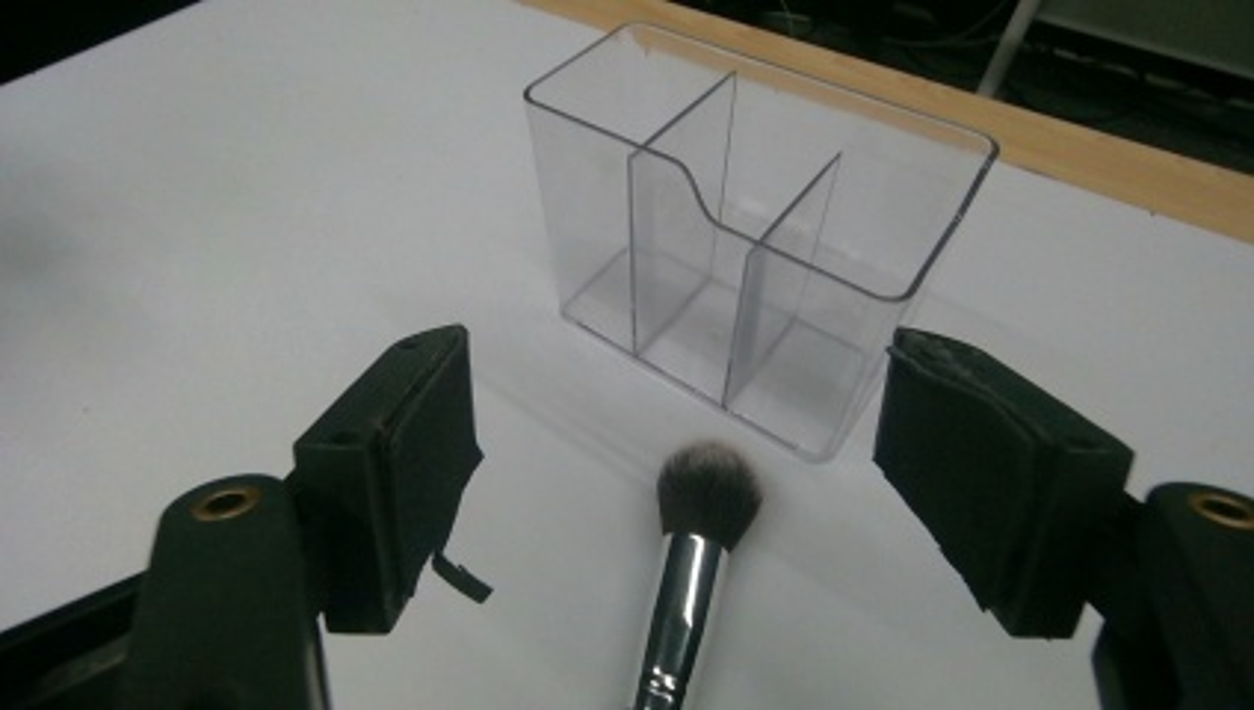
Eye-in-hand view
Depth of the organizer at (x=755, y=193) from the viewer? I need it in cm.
23.9 centimetres.
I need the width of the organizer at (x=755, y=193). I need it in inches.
4.9 inches.
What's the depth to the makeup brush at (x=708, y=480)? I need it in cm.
20.2 centimetres.
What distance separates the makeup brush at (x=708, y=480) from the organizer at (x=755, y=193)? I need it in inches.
4.3 inches.
